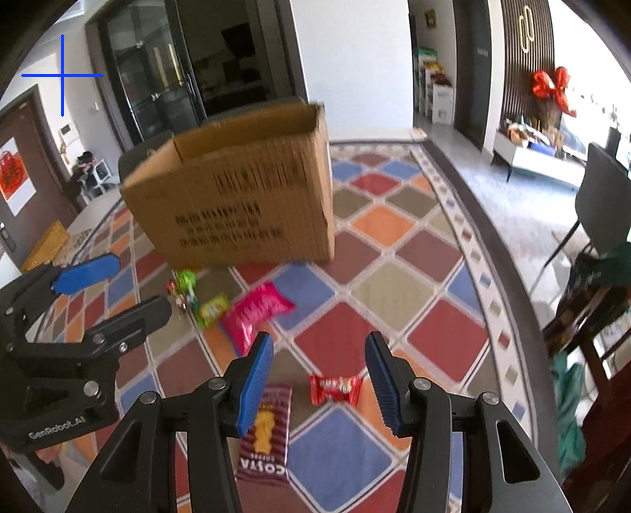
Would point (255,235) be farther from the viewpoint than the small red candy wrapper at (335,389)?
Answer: Yes.
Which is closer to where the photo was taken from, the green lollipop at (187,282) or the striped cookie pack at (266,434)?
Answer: The striped cookie pack.
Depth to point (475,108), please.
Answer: 198.9 cm.
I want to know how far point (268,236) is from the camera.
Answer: 24.6 cm.
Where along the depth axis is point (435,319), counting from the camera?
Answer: 21.3 cm.
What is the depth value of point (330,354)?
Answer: 20.8 cm.
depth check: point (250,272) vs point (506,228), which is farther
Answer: Point (506,228).
